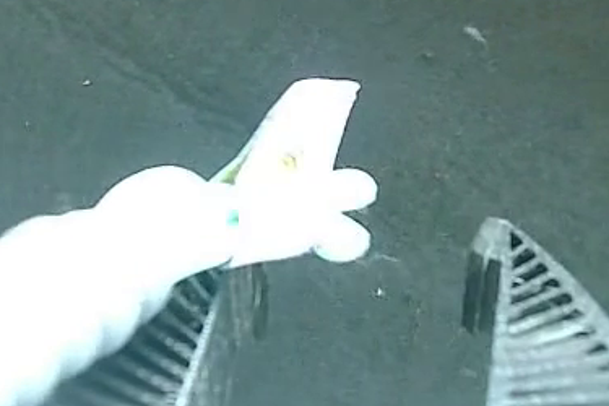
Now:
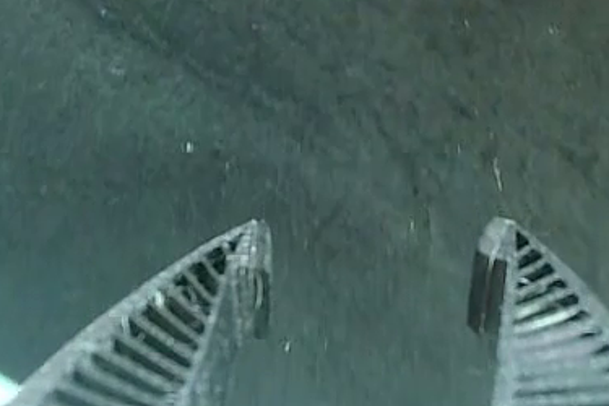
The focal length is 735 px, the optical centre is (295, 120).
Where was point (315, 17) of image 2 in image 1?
[496, 165]
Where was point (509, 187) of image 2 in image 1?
out of view
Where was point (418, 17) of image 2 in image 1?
[602, 165]
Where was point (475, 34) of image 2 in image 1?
out of view
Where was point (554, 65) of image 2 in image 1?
out of view
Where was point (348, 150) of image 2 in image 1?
hidden
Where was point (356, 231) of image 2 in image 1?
hidden
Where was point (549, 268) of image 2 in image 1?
on the gripper
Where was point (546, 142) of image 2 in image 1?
out of view
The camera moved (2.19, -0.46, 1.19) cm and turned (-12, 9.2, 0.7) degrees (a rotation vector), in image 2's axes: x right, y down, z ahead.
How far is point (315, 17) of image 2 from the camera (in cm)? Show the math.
Same point in image 1: (496, 165)
Lens distortion: small
Without the rotation = (496, 165) rotated by (12, -9.2, -0.7) degrees = (374, 9)
Parallax in x = 374 - 315 = 59 px
Pixels from centre = 374 - 295 = 79 px
Depth = (focal length * move right - pixels from centre * move ahead) / parallax = (735 * 2.19 - 79 * 1.19) / 59 = (1609.65 - 94.01) / 59 = 1515.64 / 59 = 25.7 cm
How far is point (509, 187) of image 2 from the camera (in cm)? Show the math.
Same point in image 1: out of view, so can't triangulate
Estimated depth ≈ 24.5 cm
